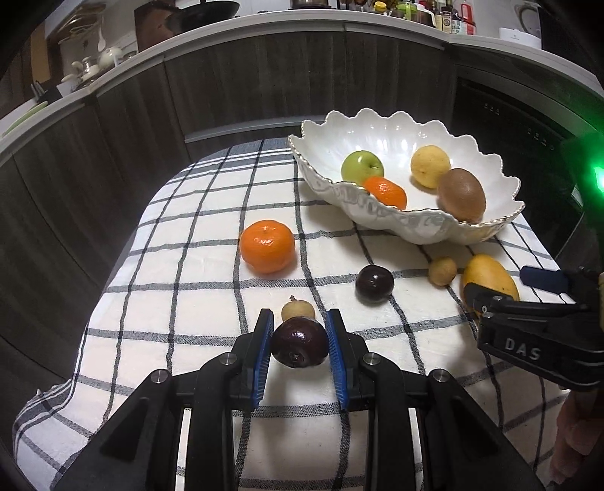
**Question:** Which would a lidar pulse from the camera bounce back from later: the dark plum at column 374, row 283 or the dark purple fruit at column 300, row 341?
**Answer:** The dark plum

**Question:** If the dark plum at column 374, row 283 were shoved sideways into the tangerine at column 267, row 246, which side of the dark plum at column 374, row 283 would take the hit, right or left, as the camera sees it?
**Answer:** Left

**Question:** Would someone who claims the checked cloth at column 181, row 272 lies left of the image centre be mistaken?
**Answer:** No

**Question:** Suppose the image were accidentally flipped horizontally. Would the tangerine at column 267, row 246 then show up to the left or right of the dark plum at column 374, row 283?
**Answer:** Right

